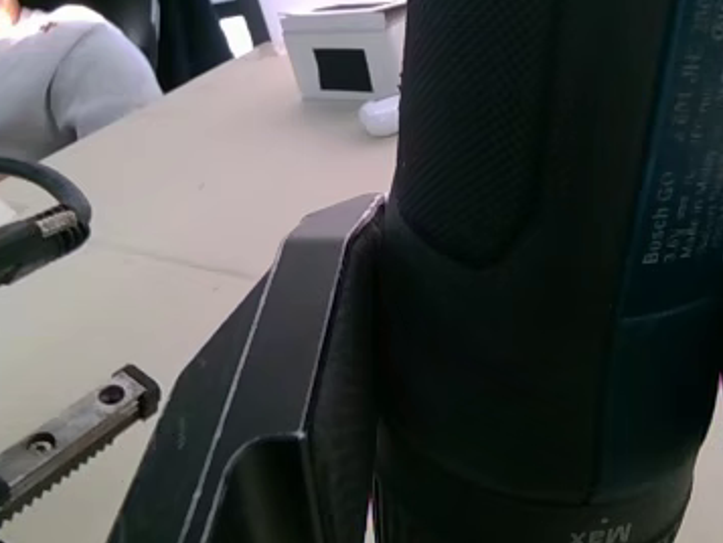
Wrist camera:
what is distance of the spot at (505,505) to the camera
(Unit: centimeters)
Somewhere near 8.0cm.
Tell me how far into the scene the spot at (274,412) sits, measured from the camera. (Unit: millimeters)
That's 62mm.
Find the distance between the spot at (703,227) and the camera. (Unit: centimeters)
I'd estimate 6.5cm.
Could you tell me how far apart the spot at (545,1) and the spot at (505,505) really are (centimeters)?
Estimated: 4.9cm.
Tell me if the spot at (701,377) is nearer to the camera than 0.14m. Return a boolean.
true
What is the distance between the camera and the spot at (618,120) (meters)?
The depth is 0.059m.
